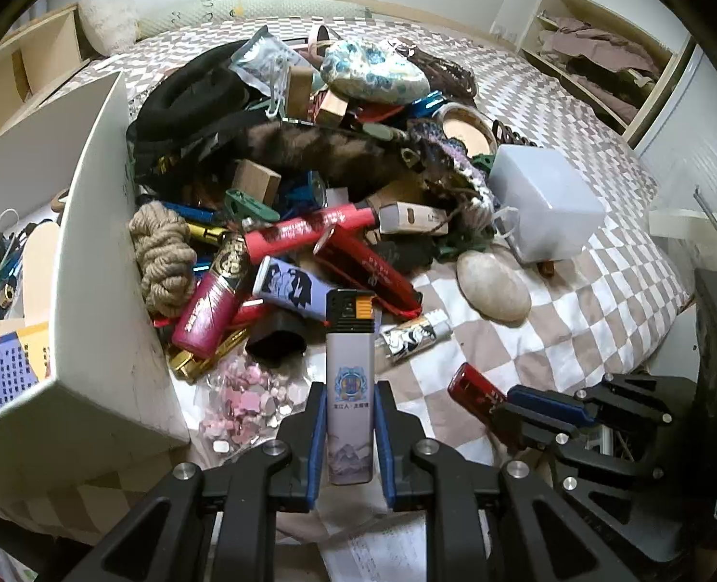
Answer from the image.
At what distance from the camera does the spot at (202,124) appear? It's roughly 17 centimetres from the lens.
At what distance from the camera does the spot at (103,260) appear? It's roughly 8 centimetres from the lens.
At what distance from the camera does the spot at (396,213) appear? It's roughly 19 centimetres from the lens.
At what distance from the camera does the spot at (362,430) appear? It's roughly 10 centimetres from the lens.
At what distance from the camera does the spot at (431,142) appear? It's roughly 18 centimetres from the lens.
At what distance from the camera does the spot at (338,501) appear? It's roughly 13 centimetres from the lens.
